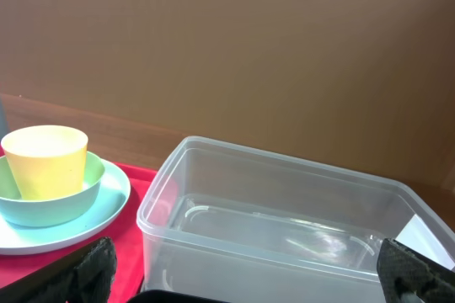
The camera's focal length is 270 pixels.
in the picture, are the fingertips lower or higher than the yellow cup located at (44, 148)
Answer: lower
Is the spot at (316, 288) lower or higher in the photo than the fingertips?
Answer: lower
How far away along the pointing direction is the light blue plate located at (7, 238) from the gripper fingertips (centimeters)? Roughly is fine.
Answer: 14
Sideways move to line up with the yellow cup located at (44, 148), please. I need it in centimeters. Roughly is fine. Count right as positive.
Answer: -22
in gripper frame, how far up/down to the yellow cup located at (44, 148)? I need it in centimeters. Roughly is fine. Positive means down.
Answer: 5
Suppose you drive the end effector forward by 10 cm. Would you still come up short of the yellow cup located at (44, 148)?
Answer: yes
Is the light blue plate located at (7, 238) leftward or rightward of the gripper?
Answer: left
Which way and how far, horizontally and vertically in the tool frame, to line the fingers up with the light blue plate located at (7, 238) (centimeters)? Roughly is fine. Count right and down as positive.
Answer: -24, 12
